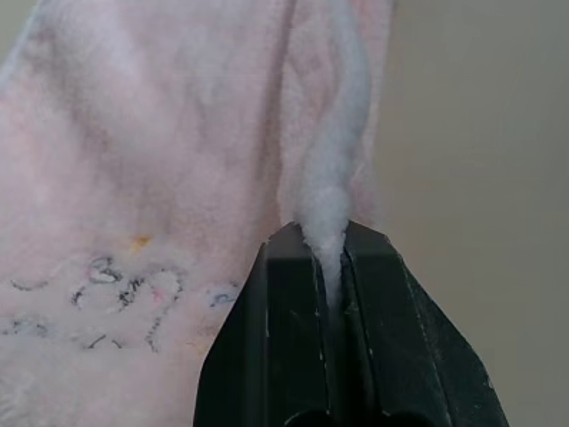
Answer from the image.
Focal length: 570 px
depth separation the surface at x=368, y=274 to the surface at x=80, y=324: 4.8 cm
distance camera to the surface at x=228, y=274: 11.5 cm
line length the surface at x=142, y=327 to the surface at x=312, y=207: 5.2 cm
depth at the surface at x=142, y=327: 11.5 cm
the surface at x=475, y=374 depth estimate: 6.4 cm
